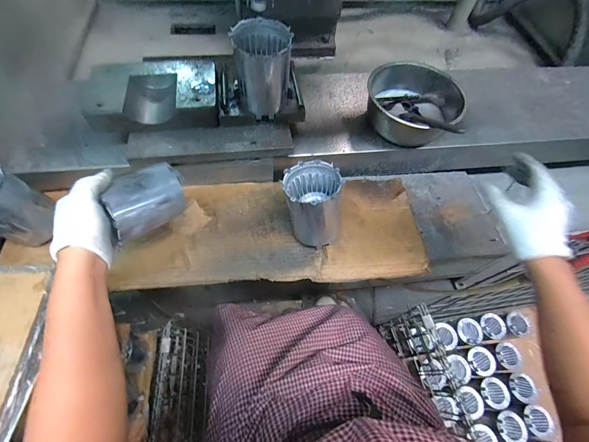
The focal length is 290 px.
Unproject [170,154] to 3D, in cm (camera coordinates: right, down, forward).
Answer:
(-21.0, -11.2, 49.6)

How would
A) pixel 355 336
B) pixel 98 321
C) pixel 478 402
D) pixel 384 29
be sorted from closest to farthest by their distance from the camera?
1. pixel 98 321
2. pixel 355 336
3. pixel 478 402
4. pixel 384 29

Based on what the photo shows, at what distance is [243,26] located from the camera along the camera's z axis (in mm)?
463

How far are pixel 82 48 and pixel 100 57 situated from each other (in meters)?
0.043

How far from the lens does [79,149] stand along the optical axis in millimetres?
543

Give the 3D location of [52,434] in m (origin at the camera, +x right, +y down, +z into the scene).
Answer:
(-0.209, 0.185, 0.253)

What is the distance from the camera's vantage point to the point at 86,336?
29.7 cm

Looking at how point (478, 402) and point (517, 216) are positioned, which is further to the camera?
point (478, 402)

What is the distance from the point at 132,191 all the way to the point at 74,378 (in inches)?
8.54

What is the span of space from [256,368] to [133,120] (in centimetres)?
49.5

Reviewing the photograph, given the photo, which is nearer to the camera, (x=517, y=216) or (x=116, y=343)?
(x=116, y=343)

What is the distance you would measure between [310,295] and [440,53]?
98.8cm

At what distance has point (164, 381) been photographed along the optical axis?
28.37 inches

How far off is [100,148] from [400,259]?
58.8cm

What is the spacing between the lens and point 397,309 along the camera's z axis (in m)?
1.249

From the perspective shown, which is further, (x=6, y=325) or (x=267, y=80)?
(x=267, y=80)

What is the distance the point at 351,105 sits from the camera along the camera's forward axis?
25.51 inches

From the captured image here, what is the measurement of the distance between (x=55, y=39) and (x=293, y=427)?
1.002 meters

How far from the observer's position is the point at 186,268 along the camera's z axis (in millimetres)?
494

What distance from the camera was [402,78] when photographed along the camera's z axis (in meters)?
0.624

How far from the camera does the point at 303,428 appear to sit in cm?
46.3

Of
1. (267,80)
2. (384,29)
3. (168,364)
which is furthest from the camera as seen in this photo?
(384,29)

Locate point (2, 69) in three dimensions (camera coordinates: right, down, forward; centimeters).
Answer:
(-56.9, -29.5, 57.1)
